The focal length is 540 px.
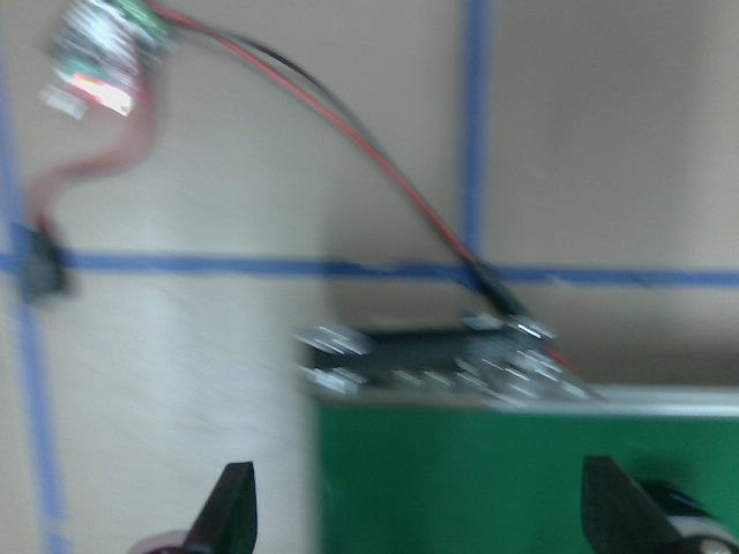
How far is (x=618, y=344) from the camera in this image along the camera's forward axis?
1.029 ft

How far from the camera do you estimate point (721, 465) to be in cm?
25.1

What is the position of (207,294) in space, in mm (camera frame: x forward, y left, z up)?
(289, 89, -8)

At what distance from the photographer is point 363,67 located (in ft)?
0.891

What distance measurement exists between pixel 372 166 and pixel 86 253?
156 millimetres

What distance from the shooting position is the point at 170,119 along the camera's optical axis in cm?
26.9

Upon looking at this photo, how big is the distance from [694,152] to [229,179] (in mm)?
253

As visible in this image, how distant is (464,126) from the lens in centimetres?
28.2

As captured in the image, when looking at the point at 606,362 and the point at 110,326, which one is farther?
the point at 606,362

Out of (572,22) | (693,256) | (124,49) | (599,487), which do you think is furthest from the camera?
(693,256)

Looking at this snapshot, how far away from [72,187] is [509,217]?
9.03 inches

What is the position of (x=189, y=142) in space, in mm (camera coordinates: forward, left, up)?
(272, 93, 70)

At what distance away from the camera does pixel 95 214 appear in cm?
27.6

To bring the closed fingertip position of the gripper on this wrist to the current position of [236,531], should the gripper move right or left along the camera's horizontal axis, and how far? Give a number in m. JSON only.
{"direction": "left", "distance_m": 0.045}

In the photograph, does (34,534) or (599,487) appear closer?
(599,487)

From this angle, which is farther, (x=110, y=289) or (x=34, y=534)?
(x=34, y=534)

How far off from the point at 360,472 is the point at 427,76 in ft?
0.646

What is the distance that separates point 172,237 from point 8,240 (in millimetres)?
83

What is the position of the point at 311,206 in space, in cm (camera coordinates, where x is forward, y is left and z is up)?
(28.4, 3.3, 3.9)

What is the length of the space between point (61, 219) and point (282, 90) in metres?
0.131

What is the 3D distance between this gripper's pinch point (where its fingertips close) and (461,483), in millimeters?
94

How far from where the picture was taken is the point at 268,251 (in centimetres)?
28.7

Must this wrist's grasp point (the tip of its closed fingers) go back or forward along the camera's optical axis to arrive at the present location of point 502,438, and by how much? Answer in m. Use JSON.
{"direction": "forward", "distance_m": 0.079}

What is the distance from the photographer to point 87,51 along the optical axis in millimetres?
254

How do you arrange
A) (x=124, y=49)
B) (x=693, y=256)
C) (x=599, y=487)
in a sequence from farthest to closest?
(x=693, y=256), (x=124, y=49), (x=599, y=487)

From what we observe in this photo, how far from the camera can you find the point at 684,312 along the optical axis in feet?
1.026

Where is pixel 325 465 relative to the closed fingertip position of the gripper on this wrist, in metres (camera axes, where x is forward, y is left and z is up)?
(0.078, 0.034, -0.026)
